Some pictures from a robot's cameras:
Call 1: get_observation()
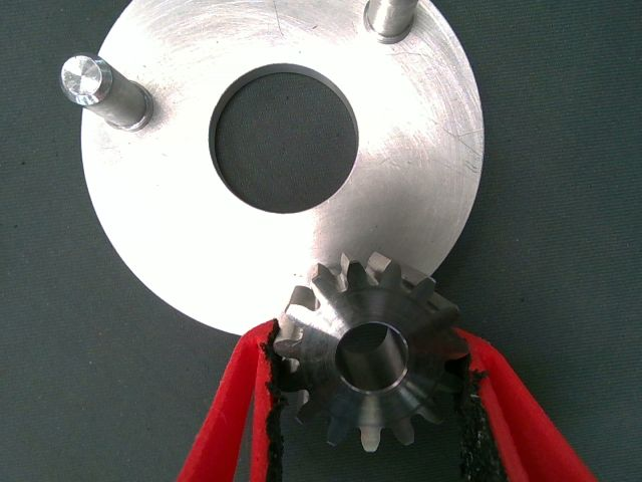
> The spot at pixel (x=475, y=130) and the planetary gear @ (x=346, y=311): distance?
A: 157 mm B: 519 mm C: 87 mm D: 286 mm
C
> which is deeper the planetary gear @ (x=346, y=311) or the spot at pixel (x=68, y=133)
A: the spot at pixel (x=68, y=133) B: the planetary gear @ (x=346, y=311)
A
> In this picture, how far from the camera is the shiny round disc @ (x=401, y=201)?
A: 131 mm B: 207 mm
A
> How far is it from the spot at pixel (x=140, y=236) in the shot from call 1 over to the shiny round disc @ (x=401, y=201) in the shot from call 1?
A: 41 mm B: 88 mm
B
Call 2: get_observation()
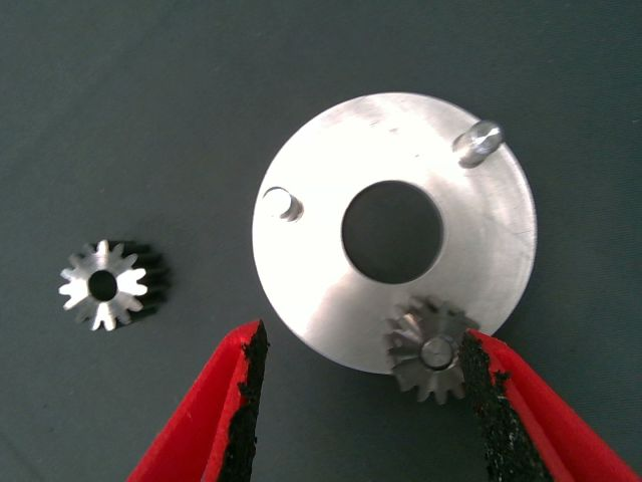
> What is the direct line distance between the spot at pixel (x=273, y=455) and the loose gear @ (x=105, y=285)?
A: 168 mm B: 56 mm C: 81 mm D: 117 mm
D
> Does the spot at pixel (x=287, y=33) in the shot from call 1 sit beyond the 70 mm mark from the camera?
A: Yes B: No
A
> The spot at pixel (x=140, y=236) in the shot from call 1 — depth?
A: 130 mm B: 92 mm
A
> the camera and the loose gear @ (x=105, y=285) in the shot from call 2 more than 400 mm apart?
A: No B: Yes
A
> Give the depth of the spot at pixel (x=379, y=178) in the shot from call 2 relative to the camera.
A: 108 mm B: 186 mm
B
